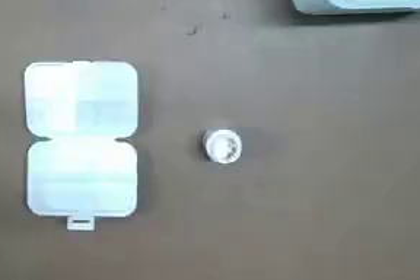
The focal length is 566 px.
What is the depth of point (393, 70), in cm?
56.0
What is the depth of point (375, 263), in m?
0.60
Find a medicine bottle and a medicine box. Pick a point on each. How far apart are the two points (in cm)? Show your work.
Medicine bottle: pixel (223, 146), depth ≈ 53.6 cm
Medicine box: pixel (79, 143), depth ≈ 56.5 cm
Gap in the image plane ≈ 13.9 cm
Depth gap = 56.5 - 53.6 = 2.9 cm
Distance = √(gap in the image plane² + depth gap²) = √(13.9² + 2.9²) = 14.2 cm
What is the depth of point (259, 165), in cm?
58.0
